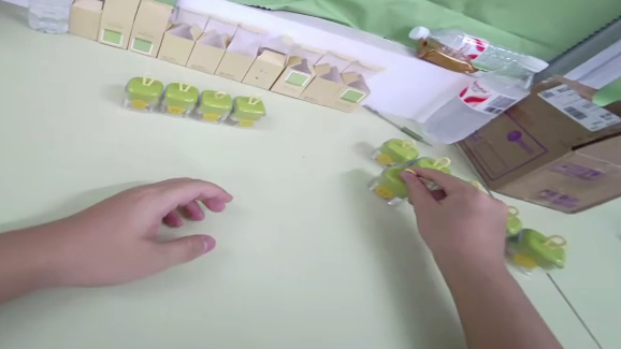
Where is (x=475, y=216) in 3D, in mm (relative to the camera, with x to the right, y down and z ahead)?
(146, 41, 396)

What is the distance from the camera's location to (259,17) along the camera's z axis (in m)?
0.469

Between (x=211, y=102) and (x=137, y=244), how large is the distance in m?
0.249

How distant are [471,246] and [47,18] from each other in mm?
645

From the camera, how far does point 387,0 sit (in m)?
0.571

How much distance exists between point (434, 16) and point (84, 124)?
0.644m

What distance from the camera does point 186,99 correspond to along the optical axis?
1.300ft

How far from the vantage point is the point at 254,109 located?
449 mm

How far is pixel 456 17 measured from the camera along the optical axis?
62.2 cm

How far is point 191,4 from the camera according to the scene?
1.416 feet

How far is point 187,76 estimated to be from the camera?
1.577ft

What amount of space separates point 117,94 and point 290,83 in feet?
0.939

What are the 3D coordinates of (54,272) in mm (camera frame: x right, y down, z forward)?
(-155, 80, 213)

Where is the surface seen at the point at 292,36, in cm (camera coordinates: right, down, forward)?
(-2.1, -28.7, 50.3)

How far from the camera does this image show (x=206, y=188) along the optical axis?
0.301 meters

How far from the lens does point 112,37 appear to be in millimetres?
433

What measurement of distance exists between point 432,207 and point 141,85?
0.370 metres
